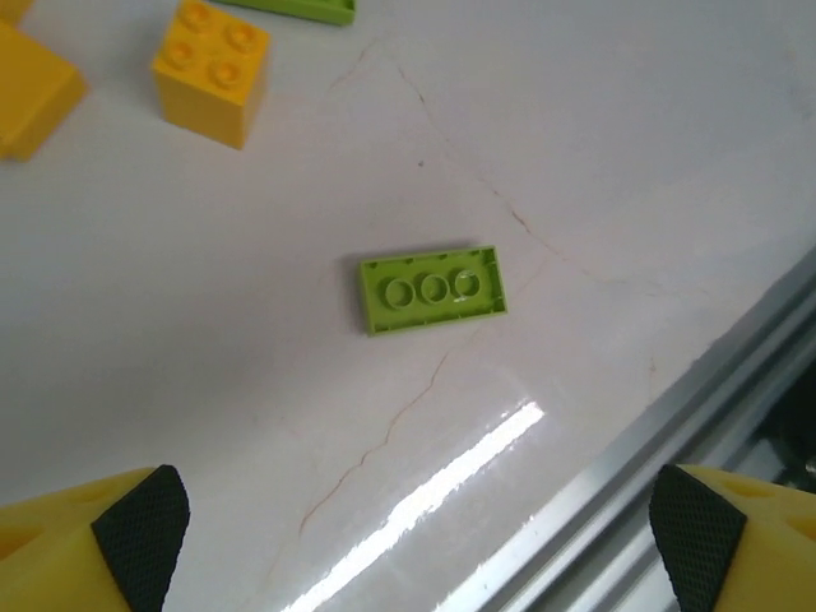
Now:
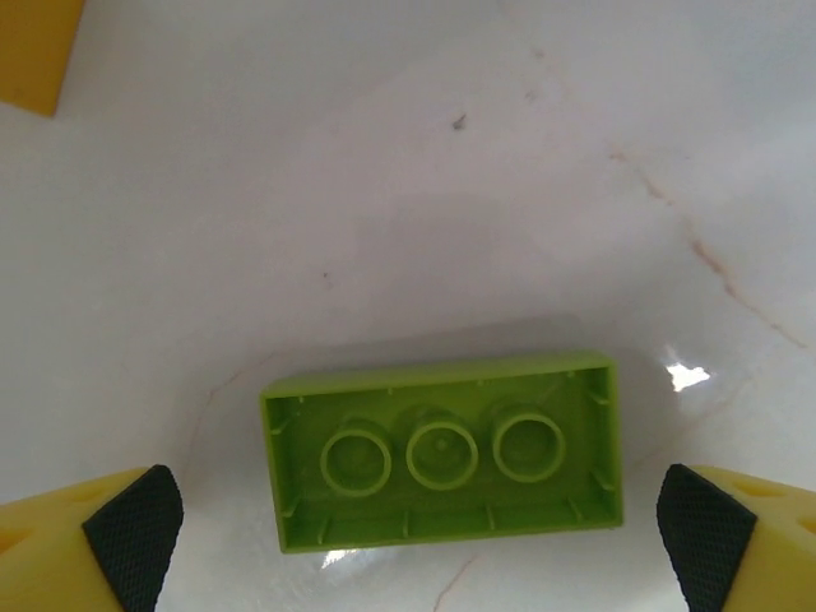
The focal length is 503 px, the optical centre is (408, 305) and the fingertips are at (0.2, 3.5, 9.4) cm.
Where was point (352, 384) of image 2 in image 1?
[399, 256]
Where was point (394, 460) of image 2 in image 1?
[415, 293]
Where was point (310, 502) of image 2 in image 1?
[379, 318]
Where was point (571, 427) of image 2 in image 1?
[483, 275]
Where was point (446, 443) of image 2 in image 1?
[436, 283]
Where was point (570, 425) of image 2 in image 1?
[482, 274]
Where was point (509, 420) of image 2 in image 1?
[459, 273]
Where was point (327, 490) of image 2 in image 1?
[386, 312]
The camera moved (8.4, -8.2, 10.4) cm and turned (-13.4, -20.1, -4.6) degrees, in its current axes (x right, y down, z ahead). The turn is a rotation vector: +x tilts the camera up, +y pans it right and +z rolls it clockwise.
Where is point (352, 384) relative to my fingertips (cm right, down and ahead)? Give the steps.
In image 1: (399, 256)
Lens distortion: small
With the camera's turn undone = (399, 256) rotated by (13.4, 20.1, 4.6) degrees = (597, 131)
Parallax in y = 131 - 384 = -253 px
Pixels from centre = 131 - 305 = -174 px
Depth = (focal length * move down - pixels from centre * move ahead) / parallax = (503 * (-8.2) - (-174) * 10.4) / (-253) = (-4124.6 - (-1809.6)) / (-253) = -2315 / (-253) = 9.2 cm
Right of the camera = (x - centre x) * depth / focal length = (352 - 408) * 9.2 / 503 = -1.0 cm
Down from the camera = (y - centre y) * depth / focal length = (384 - 305) * 9.2 / 503 = 1.4 cm
From the fingertips = (right, down, depth) - fingertips = (-1.0, 1.4, 9.2) - (0.2, 3.5, 9.4) = (-1.2, -2.1, -0.2) cm
Between the fingers? no
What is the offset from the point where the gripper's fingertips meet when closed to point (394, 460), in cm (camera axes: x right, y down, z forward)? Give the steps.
In image 1: (415, 293)
Lens distortion: small
With the camera's turn undone = (415, 293) rotated by (13.4, 20.1, 4.6) degrees = (611, 174)
Parallax in y = 174 - 460 = -286 px
Pixels from centre = 174 - 305 = -131 px
Depth = (focal length * move down - pixels from centre * move ahead) / parallax = (503 * (-8.2) - (-131) * 10.4) / (-286) = (-4124.6 - (-1362.4)) / (-286) = -2762.2 / (-286) = 9.7 cm
Right of the camera = (x - centre x) * depth / focal length = (394 - 408) * 9.7 / 503 = -0.3 cm
Down from the camera = (y - centre y) * depth / focal length = (460 - 305) * 9.7 / 503 = 3.0 cm
From the fingertips = (right, down, depth) - fingertips = (-0.3, 3.0, 9.7) - (0.2, 3.5, 9.4) = (-0.5, -0.5, 0.3) cm
Between the fingers? yes
